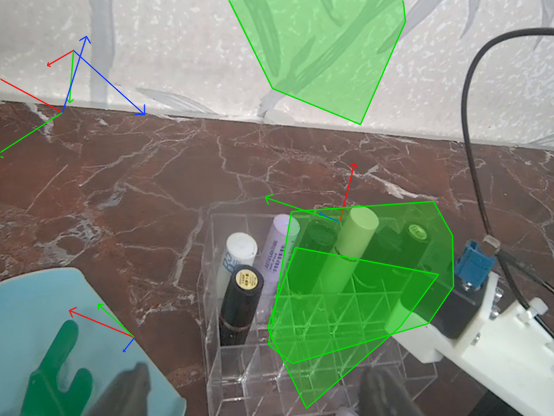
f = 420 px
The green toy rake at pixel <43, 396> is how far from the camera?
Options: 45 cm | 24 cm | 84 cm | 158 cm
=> 24 cm
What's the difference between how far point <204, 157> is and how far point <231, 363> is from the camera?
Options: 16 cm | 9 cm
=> 16 cm
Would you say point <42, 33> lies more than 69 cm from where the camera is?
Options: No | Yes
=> No
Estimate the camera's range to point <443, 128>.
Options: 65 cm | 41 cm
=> 65 cm
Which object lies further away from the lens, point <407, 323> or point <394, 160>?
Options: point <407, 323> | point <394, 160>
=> point <394, 160>
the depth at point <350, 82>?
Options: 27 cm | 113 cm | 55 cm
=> 55 cm
